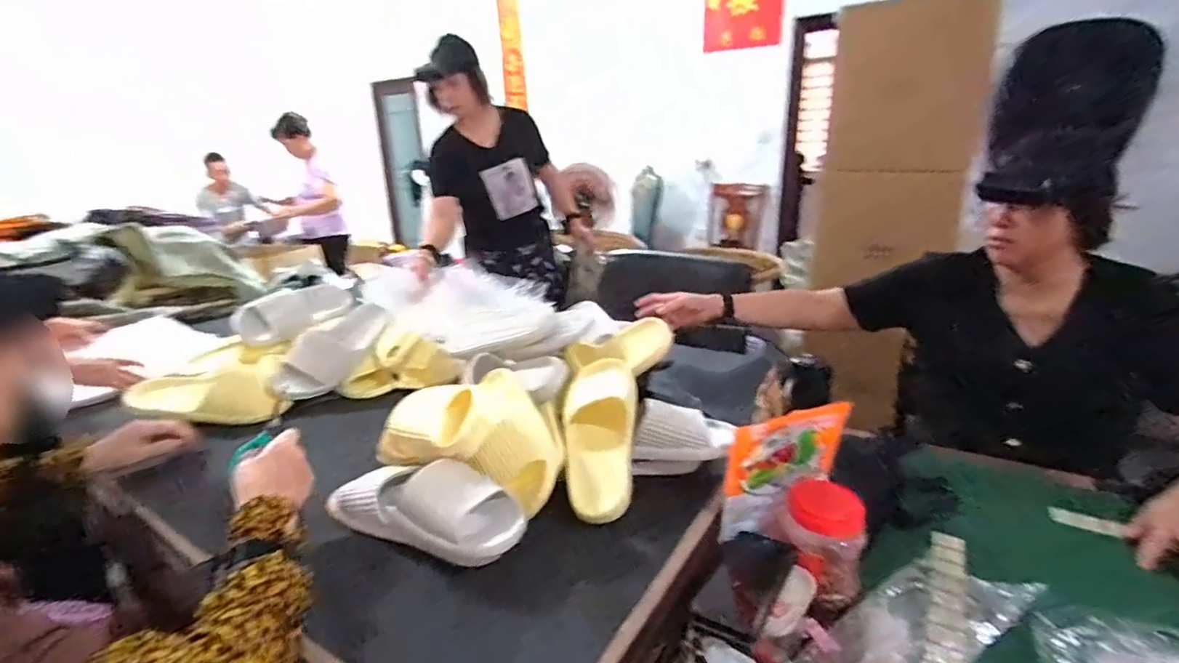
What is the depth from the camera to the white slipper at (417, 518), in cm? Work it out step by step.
Opposite edges: (346, 482), (519, 541)
Physical size across the line of sight ≈ 22.2 cm
Size in the image = √((519 - 346)² + (541 - 482)²) = 183 px
Focal length ≈ 530 px
Distance from the camera = focal length · physical size / size in the image = 530 · 22.2 / 183 = 64.3 cm
